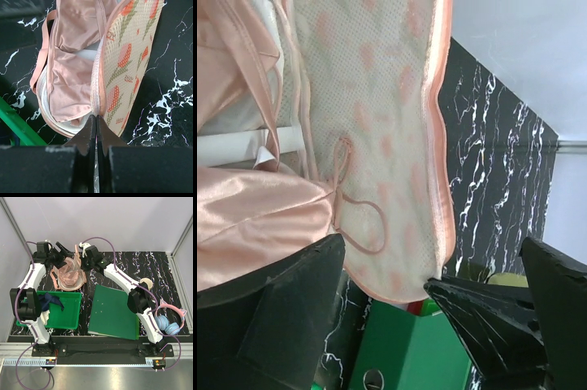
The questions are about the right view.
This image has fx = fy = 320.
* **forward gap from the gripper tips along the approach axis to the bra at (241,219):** 6.6 centimeters
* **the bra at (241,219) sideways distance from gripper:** Left: 15.6 centimeters
